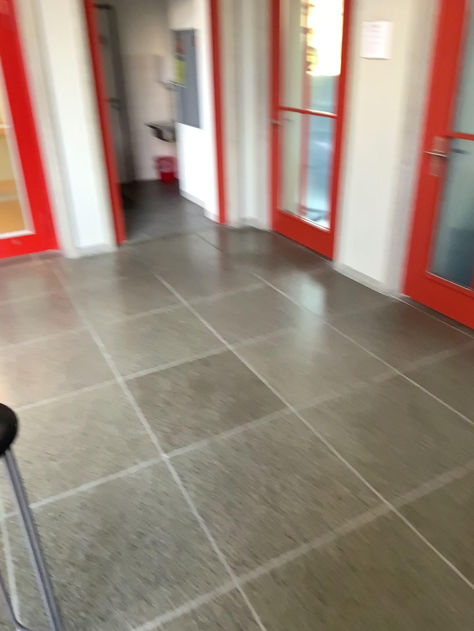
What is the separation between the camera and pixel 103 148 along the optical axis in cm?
438

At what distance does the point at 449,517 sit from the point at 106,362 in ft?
6.35

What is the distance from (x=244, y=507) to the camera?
6.77 feet

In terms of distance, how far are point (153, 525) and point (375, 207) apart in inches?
103

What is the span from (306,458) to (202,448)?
0.46 metres

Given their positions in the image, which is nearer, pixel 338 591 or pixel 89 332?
pixel 338 591

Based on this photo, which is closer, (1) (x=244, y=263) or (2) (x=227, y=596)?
(2) (x=227, y=596)

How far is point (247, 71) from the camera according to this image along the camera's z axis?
4.64m

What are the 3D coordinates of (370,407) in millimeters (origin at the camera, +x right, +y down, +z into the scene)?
(656, 462, 2615)

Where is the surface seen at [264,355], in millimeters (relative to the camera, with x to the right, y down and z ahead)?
(152, 240, 3061)

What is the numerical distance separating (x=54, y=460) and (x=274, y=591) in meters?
1.13

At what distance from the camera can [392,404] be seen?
8.62ft

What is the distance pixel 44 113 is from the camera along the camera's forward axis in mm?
4117

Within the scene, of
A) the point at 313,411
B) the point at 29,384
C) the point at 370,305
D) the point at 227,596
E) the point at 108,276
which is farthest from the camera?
the point at 108,276

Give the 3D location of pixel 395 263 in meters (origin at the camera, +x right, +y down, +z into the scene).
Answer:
(1.07, -0.34, 3.60)

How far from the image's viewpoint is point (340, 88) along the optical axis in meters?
3.81

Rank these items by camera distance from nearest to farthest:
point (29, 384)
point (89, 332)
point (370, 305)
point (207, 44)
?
1. point (29, 384)
2. point (89, 332)
3. point (370, 305)
4. point (207, 44)

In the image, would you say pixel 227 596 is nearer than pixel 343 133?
Yes

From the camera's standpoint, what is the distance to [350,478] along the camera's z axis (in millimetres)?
2189

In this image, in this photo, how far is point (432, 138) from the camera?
3.21 metres

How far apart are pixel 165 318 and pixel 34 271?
1.48m

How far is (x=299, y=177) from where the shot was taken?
4781 millimetres

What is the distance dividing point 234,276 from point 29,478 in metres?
2.29
